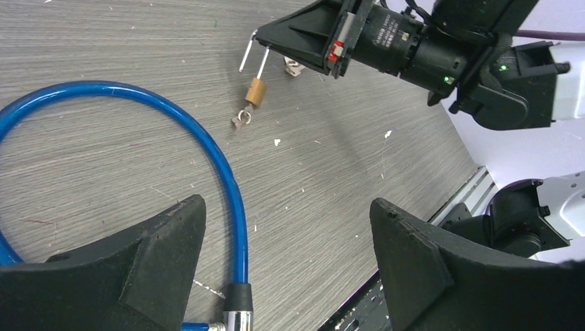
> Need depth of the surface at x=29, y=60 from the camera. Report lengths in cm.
23.1 centimeters
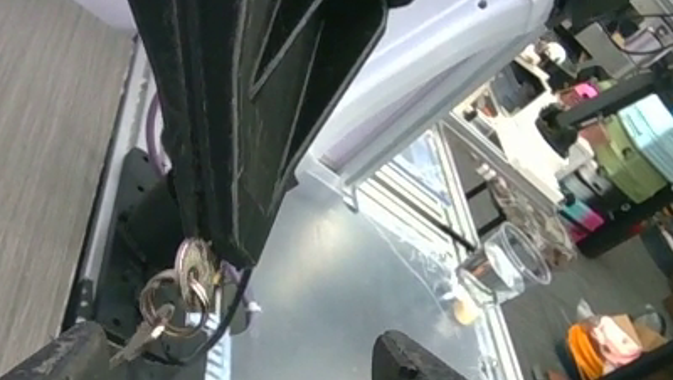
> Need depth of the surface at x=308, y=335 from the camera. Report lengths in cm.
63.4 centimeters
